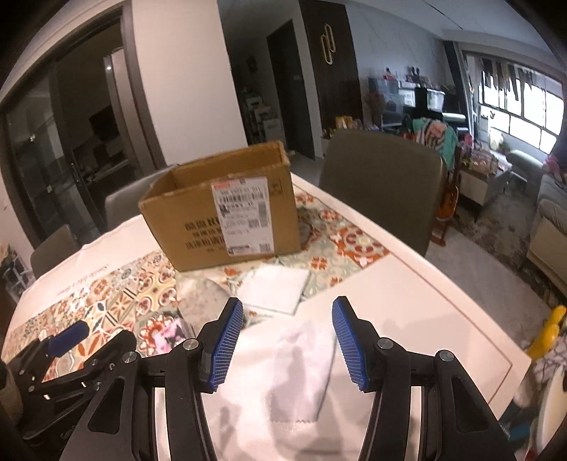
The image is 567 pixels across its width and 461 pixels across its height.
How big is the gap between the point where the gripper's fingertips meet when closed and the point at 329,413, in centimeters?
13.4

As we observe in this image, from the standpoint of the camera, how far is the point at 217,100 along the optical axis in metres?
1.156

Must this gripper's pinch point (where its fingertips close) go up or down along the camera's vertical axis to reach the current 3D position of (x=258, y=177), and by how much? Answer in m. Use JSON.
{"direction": "up", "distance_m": 0.119}

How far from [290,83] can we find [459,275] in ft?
9.864

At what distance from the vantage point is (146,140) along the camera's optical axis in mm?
1125

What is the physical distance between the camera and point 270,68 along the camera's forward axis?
8.495 feet

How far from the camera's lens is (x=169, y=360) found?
0.209 ft

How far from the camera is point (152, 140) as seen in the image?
1126 mm

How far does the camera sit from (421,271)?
0.876 feet

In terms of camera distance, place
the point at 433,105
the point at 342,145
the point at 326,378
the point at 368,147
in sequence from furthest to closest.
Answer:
the point at 433,105 → the point at 342,145 → the point at 368,147 → the point at 326,378

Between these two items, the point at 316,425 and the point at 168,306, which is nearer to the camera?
the point at 316,425

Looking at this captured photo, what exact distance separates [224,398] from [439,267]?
1.332m

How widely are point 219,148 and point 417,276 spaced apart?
1444 mm

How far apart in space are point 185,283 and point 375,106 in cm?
287.6

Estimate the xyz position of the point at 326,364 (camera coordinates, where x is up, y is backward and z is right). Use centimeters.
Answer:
(-12.6, -20.2, 4.2)

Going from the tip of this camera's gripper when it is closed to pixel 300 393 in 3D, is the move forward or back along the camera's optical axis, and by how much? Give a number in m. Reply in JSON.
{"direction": "forward", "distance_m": 0.052}

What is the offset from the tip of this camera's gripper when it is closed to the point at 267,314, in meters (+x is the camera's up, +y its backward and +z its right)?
(-0.051, -0.137, -0.025)

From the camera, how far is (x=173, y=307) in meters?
0.294

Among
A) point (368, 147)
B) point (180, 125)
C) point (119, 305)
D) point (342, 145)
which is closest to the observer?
point (119, 305)

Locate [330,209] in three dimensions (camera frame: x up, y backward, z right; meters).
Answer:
(0.071, -0.430, 0.089)

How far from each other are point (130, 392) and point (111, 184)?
12.321ft

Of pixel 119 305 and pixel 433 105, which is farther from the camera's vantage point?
pixel 433 105

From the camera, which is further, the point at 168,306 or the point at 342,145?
the point at 342,145

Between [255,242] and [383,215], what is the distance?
0.270 meters

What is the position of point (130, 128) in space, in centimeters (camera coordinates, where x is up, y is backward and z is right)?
(83.7, -111.4, -112.0)

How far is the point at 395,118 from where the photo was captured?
2.441 meters

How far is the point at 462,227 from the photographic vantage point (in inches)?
50.52
